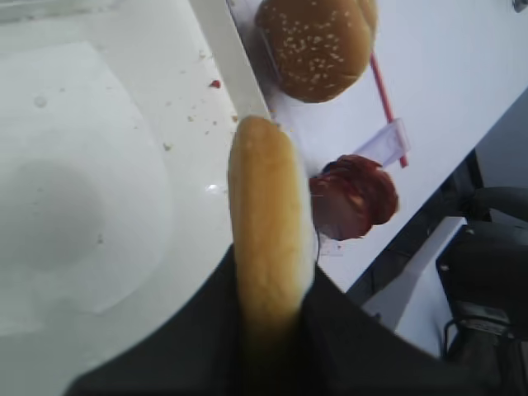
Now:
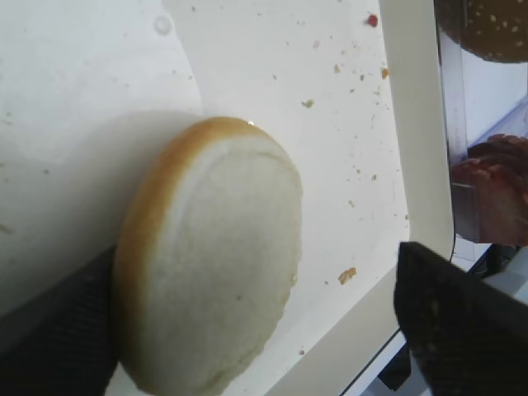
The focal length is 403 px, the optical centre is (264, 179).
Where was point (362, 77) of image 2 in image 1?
[215, 122]
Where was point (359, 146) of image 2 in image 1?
[221, 173]
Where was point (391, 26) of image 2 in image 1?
[233, 85]
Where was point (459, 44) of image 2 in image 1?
[284, 93]
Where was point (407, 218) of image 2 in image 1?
hidden
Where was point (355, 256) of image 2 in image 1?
hidden
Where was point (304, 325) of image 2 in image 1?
hidden
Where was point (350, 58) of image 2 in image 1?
[201, 111]
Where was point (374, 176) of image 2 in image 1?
hidden
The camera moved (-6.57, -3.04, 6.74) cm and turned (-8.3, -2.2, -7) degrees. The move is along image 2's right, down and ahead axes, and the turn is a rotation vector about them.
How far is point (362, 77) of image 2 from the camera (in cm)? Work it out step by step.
Same point in image 1: (215, 122)
Lens distortion: small
Corrected for the turn = (215, 122) rotated by (8.3, 2.2, 7) degrees = (240, 56)
Shift in x = 240 - 362 = -122 px
Pixels from centre = 240 - 264 = -24 px
Depth = (focal length * move right - pixels from centre * move ahead) / shift = (403 * (-6.57) - (-24) * 6.74) / (-122) = (-2647.71 - (-161.76)) / (-122) = -2485.95 / (-122) = 20.4 cm
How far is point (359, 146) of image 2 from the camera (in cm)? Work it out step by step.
Same point in image 1: (221, 173)
Lens distortion: small
Corrected for the turn = (221, 173) rotated by (8.3, 2.2, 7) degrees = (241, 110)
Shift in x = 241 - 359 = -118 px
Pixels from centre = 241 - 264 = -23 px
Depth = (focal length * move right - pixels from centre * move ahead) / shift = (403 * (-6.57) - (-23) * 6.74) / (-118) = (-2647.71 - (-155.02)) / (-118) = -2492.69 / (-118) = 21.1 cm
